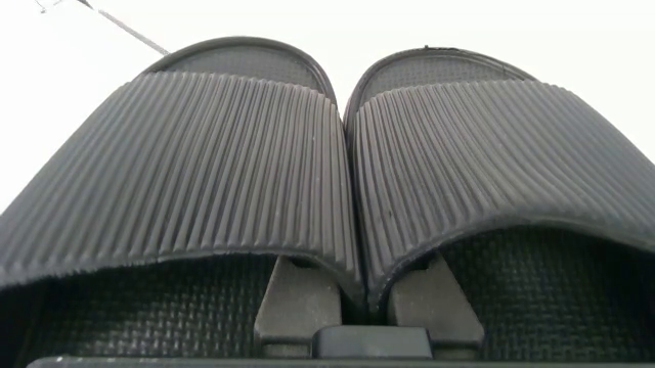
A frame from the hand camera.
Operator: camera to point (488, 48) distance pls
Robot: 303 mm.
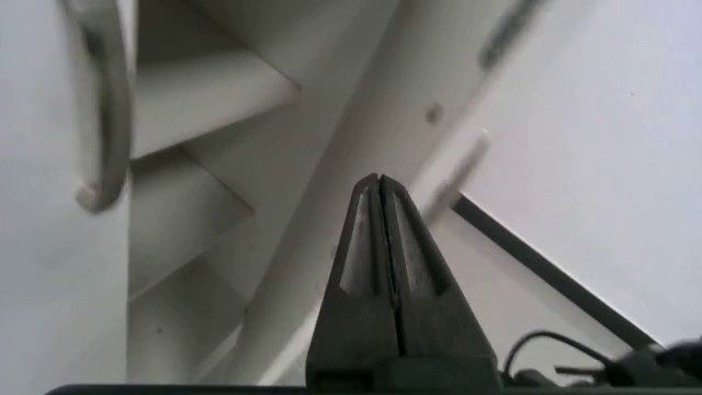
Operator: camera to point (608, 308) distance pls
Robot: 913 mm.
